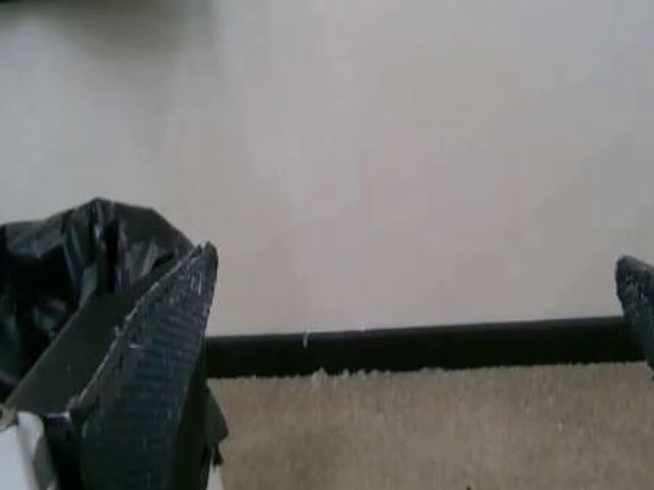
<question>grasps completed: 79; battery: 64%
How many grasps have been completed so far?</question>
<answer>79 grasps</answer>
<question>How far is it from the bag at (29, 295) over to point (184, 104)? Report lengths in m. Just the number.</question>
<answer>0.233</answer>
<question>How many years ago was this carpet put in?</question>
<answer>Can't tell from the photo.</answer>
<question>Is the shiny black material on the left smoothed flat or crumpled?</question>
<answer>Crumpled.</answer>
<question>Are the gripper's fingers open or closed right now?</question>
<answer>The gripper is open, with its fingers spread apart.</answer>
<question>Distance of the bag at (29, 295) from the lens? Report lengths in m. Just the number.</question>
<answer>0.401</answer>
